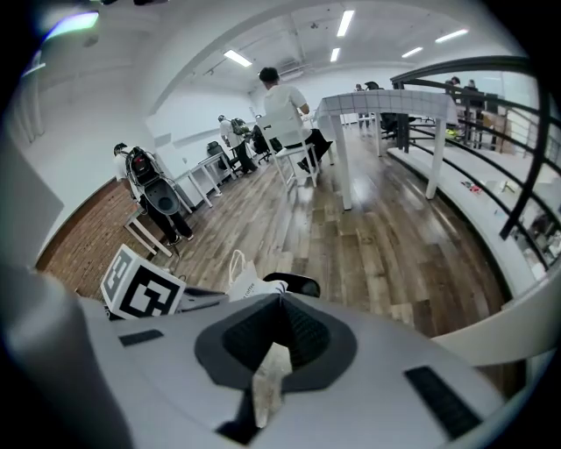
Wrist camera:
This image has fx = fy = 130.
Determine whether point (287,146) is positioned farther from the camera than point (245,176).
No.

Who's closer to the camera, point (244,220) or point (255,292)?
Point (255,292) is in front.

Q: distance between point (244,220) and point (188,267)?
roughly 76 cm

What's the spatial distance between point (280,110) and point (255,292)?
Close to 130 cm.

